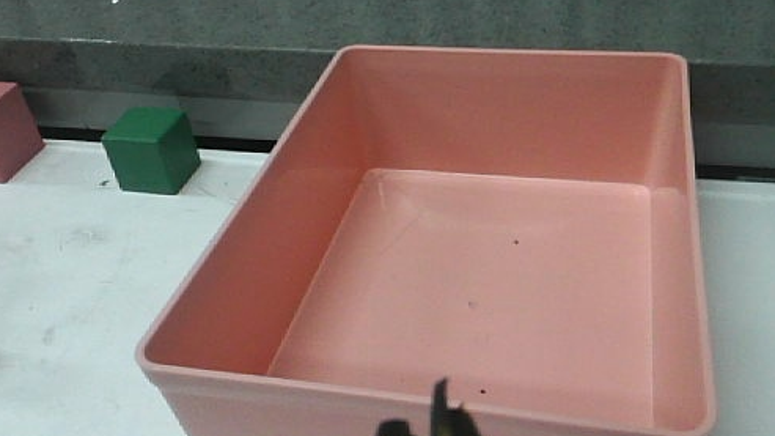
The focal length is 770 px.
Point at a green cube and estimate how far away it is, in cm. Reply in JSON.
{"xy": [151, 148], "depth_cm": 58.8}
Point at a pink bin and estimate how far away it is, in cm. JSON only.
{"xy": [472, 216], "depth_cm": 56.1}
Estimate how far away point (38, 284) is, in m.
0.541
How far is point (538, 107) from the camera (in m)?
0.553
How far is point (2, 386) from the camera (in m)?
0.468
